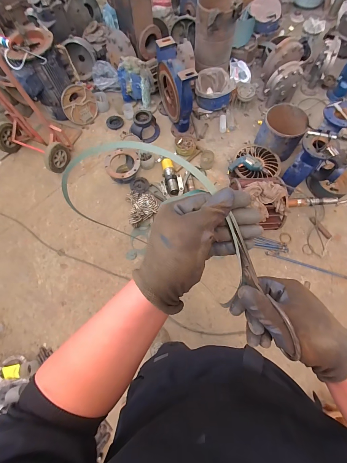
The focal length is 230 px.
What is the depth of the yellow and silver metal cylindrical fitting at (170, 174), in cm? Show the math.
Endpoints: (165, 157), (174, 195)
Physical size ~ 28.7 cm
Size in pixels = sqrt((174 - 165)**2 + (195 - 157)**2) = 39 px
Distance = focal length * physical size / size in pixels = 230 * 28.7 / 39 = 169.3 cm
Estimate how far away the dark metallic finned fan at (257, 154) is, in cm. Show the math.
Endpoints: (235, 159), (279, 159)
Physical size ~ 31.8 cm
Size in pixels = 279 - 235 = 44 px
Distance = focal length * physical size / size in pixels = 230 * 31.8 / 44 = 166.2 cm
